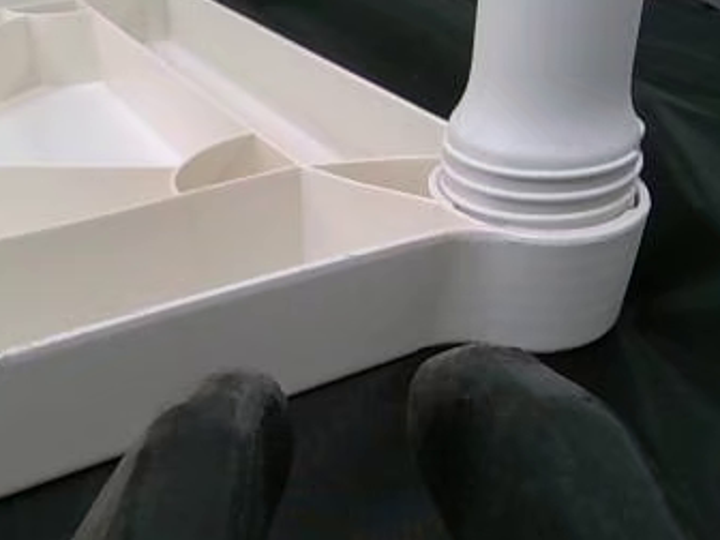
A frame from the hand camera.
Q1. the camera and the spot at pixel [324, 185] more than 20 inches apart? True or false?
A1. False.

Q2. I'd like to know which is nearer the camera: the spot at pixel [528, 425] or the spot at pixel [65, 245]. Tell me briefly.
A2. The spot at pixel [528, 425], by the look of it.

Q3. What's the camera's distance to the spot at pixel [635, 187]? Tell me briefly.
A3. The camera is 7.8 inches from the spot at pixel [635, 187].

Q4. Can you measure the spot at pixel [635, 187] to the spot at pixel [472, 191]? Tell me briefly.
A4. Somewhere around 1.4 inches.

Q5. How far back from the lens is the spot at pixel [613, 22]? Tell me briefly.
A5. The depth is 7.2 inches.

